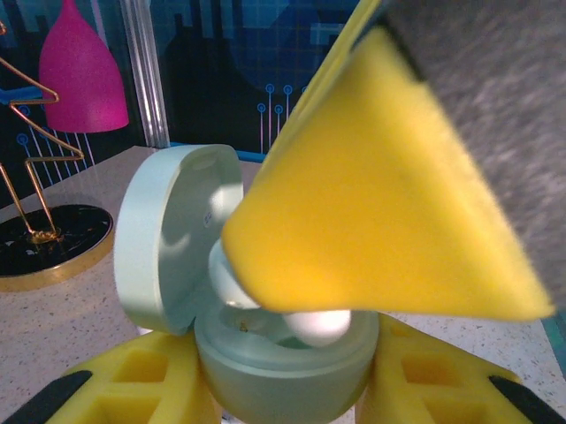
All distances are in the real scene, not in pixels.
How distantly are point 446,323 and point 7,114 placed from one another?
2.089ft

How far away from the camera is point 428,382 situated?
0.224ft

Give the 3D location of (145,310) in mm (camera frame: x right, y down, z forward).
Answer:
(-24, 17, 59)

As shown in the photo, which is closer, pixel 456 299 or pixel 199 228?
pixel 456 299

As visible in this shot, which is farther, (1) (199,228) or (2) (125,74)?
(2) (125,74)

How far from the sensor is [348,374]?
0.061 meters

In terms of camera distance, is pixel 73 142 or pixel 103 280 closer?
pixel 103 280

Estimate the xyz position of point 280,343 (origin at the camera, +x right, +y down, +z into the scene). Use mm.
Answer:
(0, 24, 63)

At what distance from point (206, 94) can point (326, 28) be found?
0.909ft

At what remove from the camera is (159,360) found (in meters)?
0.066

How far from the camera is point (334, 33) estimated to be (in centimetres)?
58.0

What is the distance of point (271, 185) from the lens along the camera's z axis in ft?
0.126

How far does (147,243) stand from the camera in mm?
56

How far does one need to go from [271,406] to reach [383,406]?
0.020 meters

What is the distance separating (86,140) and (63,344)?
451 millimetres

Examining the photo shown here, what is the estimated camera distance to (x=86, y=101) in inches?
13.76

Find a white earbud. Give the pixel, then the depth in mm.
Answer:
(315, 327), 63 mm

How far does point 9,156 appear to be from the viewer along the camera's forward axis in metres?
0.510
